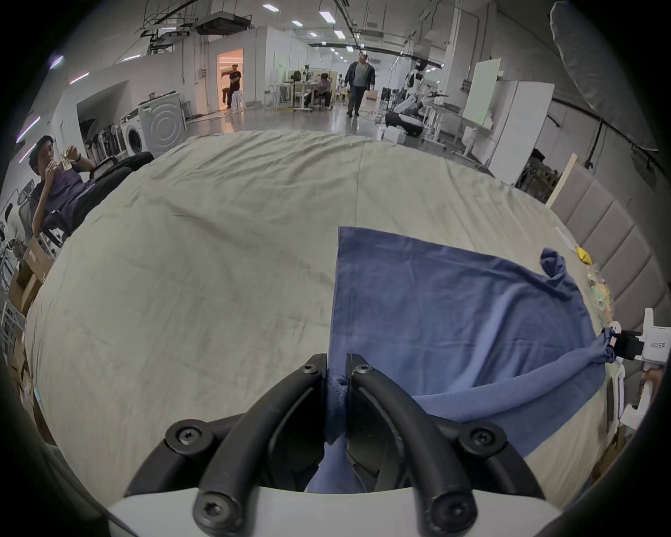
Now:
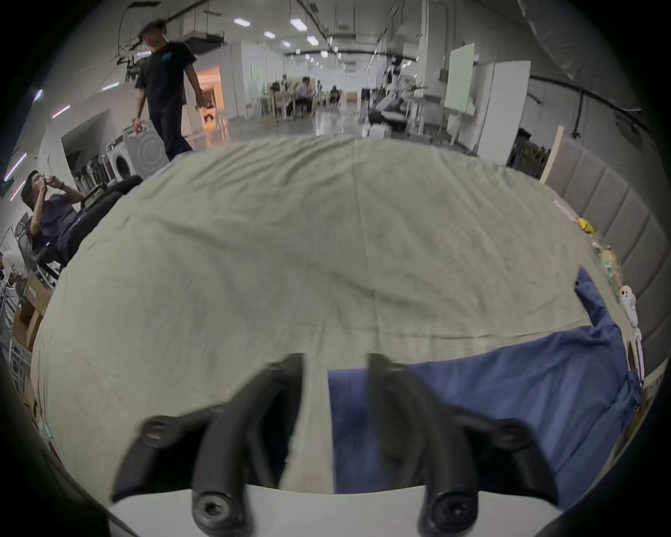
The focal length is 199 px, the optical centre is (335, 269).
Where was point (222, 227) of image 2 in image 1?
[226, 218]
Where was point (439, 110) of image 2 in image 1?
[457, 120]
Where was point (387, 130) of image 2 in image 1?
[402, 134]
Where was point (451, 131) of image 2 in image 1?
[466, 142]
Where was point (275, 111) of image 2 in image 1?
[293, 100]
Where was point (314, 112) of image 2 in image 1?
[331, 106]
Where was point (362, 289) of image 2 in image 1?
[346, 293]
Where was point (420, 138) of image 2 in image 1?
[433, 146]
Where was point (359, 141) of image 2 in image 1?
[369, 144]
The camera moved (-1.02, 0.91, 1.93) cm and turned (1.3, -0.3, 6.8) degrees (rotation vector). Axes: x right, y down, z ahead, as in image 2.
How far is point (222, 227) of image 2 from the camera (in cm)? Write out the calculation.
Same point in image 1: (226, 218)
Lens distortion: too large to triangulate
Depth ≈ 25.7 cm
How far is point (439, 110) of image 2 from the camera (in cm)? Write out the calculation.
Same point in image 1: (457, 120)
Lens distortion: too large to triangulate
Depth ≈ 312.8 cm
